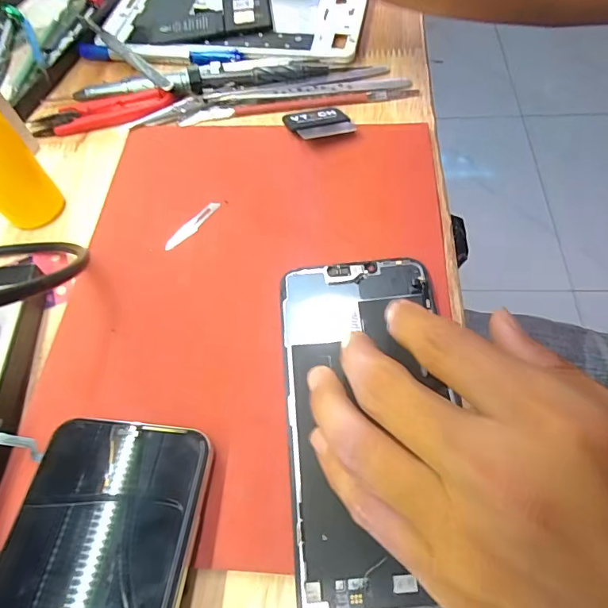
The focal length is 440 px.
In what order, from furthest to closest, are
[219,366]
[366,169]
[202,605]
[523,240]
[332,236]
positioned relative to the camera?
[523,240] > [366,169] > [332,236] > [219,366] > [202,605]

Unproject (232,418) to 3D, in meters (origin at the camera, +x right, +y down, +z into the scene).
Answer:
(-0.031, 0.051, 0.196)

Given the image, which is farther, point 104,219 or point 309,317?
point 104,219

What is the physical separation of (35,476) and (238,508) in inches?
3.20

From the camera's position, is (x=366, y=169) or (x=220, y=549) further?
(x=366, y=169)

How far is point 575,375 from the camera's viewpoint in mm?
156

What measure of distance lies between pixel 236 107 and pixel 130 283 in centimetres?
14.5

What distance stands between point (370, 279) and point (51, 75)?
0.277 m

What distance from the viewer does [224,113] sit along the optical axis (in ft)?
0.978

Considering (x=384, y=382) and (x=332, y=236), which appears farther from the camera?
(x=332, y=236)

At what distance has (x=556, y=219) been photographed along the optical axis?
112.6cm

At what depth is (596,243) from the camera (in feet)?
3.600

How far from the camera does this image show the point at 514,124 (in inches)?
50.37

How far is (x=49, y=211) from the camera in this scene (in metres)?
0.261

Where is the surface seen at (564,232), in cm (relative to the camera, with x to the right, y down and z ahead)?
(65.6, -18.1, 111.8)

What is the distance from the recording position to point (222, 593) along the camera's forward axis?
6.68 inches

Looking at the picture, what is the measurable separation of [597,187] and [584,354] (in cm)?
102.1

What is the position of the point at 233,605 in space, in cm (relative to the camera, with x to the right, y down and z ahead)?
(-2.6, 11.3, 16.7)

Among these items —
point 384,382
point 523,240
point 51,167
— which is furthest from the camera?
point 523,240

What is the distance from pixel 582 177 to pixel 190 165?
1.191m

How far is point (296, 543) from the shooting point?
16.9 centimetres

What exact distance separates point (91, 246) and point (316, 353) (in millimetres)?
139

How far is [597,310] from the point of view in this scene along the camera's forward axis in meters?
0.984
